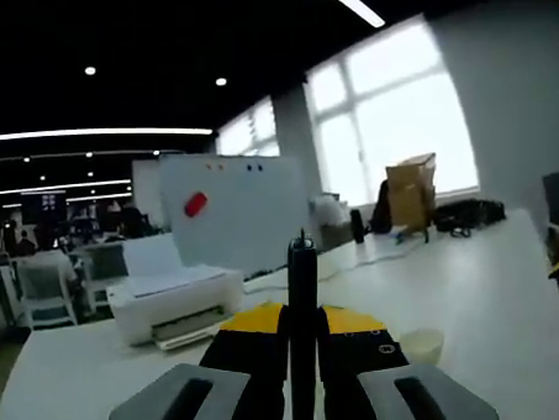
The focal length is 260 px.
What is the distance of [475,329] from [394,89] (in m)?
2.450

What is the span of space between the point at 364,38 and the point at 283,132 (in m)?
1.705

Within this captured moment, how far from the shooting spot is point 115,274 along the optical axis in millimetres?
1851

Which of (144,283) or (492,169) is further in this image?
(492,169)

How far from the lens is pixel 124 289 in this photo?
66.8cm

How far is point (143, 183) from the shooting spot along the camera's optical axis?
5.082 meters

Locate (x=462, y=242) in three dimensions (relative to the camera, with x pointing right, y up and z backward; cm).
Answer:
(83.9, -17.3, -98.6)

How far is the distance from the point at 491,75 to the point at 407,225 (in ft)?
5.049

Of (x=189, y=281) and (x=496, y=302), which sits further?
(x=189, y=281)

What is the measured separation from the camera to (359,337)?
0.078 m

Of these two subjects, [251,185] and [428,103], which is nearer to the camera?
[251,185]

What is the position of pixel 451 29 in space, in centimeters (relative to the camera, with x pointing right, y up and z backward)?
(155.1, 161.2, -154.1)

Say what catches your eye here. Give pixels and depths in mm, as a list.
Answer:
- black marker (304, 319): 100 mm

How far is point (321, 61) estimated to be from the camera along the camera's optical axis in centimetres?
273.7

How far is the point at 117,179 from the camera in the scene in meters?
4.796

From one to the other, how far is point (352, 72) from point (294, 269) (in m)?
3.001

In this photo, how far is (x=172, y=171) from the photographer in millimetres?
1061

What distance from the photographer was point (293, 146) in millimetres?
3413
